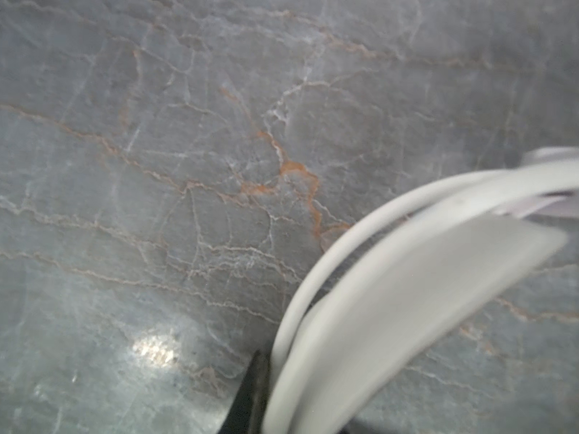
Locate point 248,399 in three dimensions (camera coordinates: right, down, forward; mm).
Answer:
(-12, 50, 70)

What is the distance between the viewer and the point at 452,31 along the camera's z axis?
0.327 feet

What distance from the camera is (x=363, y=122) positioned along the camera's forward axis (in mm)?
97

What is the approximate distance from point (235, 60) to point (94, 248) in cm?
8.5

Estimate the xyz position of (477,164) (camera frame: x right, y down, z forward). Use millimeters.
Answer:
(77, -20, 102)

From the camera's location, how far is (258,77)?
93 mm

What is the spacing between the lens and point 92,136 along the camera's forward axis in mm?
88

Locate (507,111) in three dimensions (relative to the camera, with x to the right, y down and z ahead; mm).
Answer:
(89, -40, 102)

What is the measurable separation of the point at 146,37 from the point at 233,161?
0.053 m

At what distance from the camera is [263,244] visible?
0.095 m

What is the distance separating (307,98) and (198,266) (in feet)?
0.245

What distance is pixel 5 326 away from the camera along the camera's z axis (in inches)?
3.43

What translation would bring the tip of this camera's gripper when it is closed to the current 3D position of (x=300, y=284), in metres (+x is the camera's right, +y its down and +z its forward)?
(0.008, -0.027, 0.003)

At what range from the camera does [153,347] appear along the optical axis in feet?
0.302

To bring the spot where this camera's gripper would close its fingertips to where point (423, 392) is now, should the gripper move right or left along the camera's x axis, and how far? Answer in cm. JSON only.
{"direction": "right", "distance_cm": 5.9}

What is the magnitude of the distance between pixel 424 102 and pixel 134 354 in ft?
0.483

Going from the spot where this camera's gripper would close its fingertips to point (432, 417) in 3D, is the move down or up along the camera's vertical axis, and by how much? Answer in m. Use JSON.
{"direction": "down", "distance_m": 0.027}

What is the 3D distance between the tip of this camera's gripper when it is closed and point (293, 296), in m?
0.023

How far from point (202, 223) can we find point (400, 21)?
10.7 centimetres

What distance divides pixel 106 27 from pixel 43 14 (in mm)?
22

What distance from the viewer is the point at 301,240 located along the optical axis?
0.096 meters

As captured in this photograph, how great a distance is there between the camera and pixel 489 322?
10.4 centimetres
